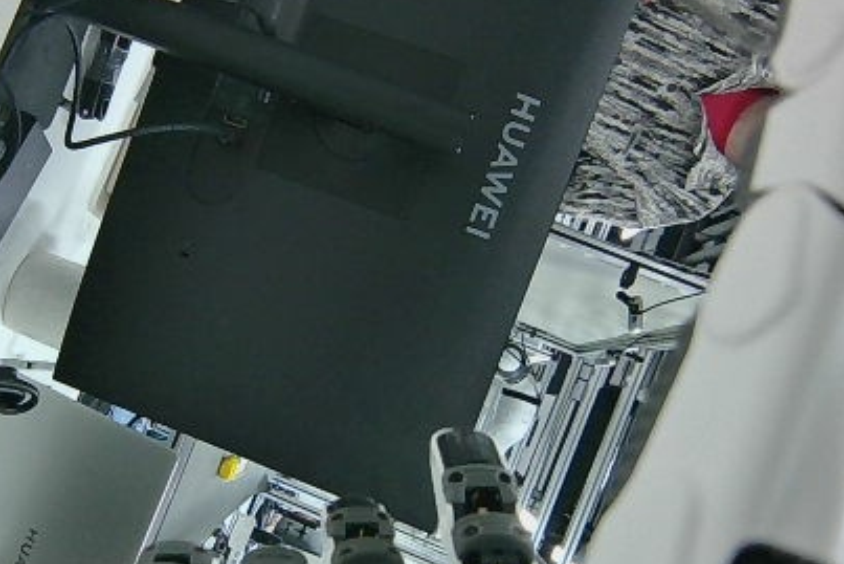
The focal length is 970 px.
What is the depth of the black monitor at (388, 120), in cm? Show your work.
True size: about 27.0 cm
Opposite edges: (203, 49), (563, 187)
Apparent size = sqrt((563 - 203)^2 + (187 - 49)^2) = 386 px
Depth = focal length * true size / apparent size = 970 * 27.0 / 386 = 67.8 cm
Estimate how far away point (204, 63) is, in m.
0.647
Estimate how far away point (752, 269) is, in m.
0.083
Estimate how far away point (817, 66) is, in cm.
8.9
